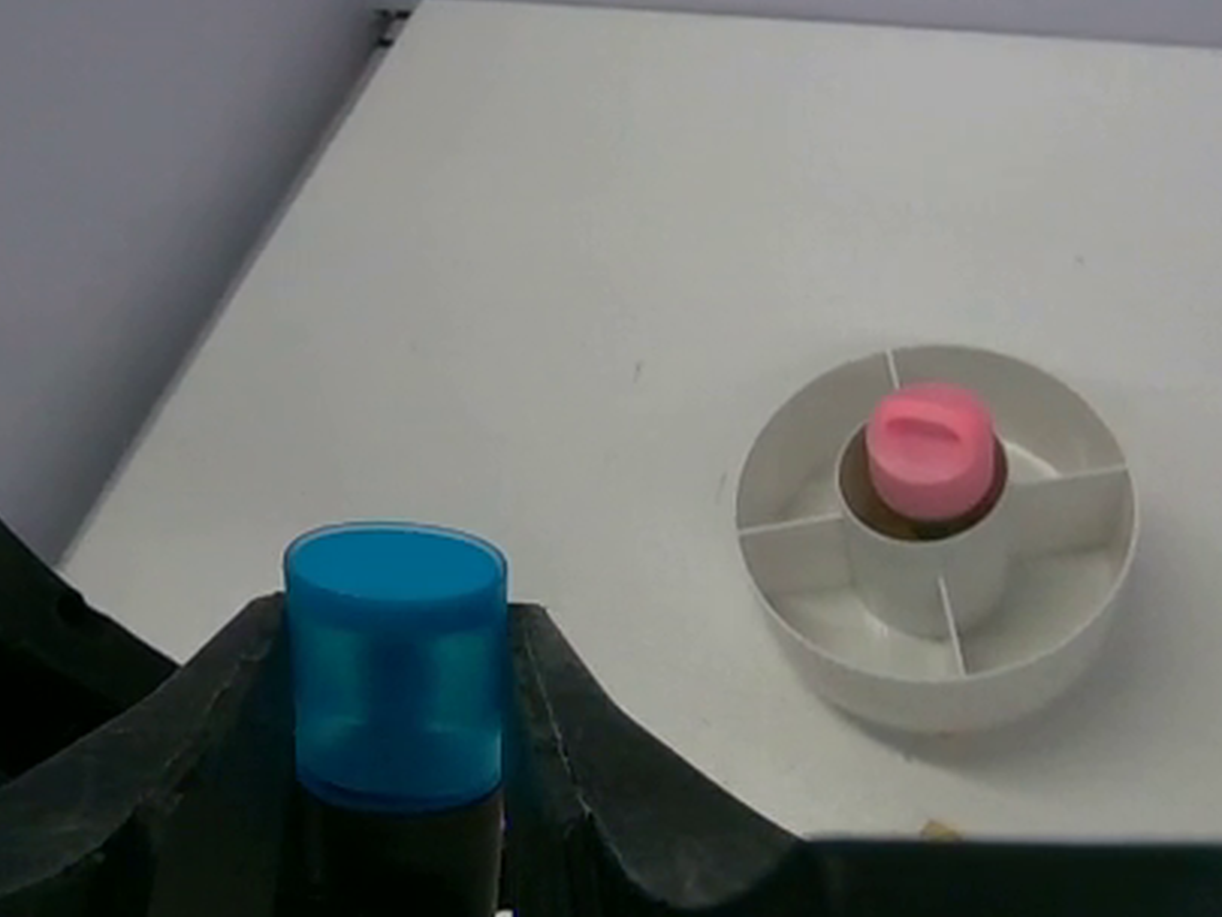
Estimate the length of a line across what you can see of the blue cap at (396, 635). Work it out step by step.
Actual size ~ 3.4 cm
Edges: (396, 526), (396, 809)
Size in pixels = 809 - 526 = 283 px
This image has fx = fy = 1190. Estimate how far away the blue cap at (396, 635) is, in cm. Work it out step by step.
Distance from the camera = focal length * actual size / size in pixels = 1190 * 3.4 / 283 = 14.3 cm
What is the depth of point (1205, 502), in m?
0.512
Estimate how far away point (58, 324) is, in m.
0.761
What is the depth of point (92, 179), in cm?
75.4
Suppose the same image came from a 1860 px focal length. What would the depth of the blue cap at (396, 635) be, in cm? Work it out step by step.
Distance from the camera = focal length * actual size / size in pixels = 1860 * 3.4 / 283 = 22.3 cm
